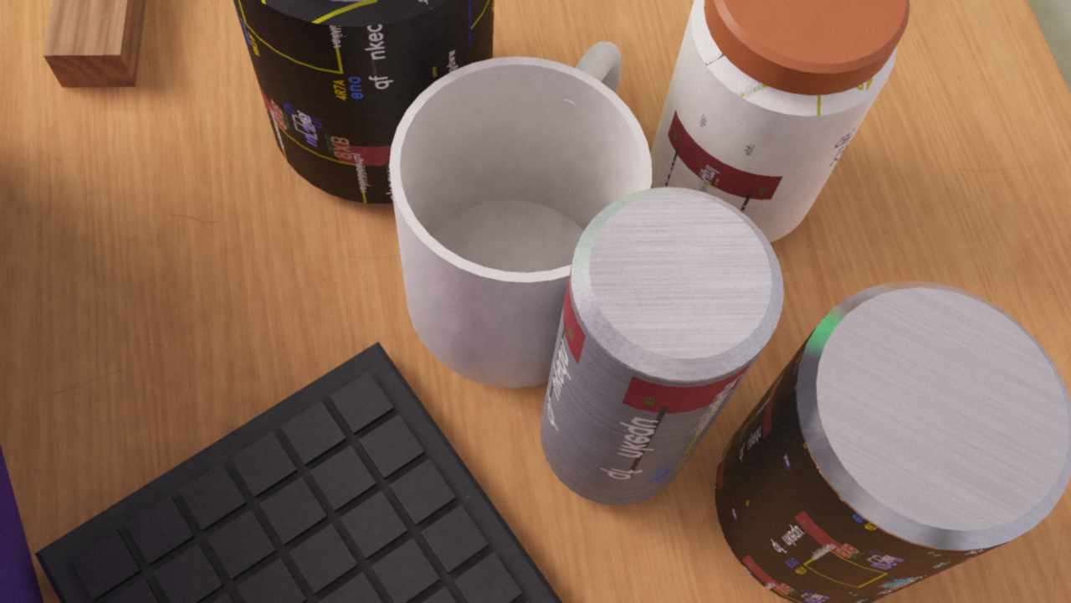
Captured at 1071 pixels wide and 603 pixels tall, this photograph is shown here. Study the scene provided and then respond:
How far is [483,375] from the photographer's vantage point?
0.38 m

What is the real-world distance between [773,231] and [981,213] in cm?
9.5

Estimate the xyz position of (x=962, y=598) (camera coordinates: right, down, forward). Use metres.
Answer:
(0.147, 0.102, 0.362)

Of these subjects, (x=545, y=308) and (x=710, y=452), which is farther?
(x=710, y=452)

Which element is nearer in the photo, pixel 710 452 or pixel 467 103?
pixel 467 103

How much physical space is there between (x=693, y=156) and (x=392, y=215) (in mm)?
120

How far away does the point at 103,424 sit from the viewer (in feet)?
1.21

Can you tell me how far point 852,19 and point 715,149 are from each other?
6.2 cm

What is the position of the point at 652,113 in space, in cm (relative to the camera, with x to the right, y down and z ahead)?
(4.8, -7.8, 43.7)

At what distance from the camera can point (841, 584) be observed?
0.32 meters

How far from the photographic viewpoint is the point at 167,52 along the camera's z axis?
436 mm

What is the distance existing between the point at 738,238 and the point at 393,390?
152 mm

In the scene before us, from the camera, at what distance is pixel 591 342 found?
0.840ft

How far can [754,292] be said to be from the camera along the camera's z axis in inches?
10.07

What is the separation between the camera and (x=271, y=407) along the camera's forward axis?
0.36 metres

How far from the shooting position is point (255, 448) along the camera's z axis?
0.35m

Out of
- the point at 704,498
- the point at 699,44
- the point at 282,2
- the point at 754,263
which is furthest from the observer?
the point at 704,498
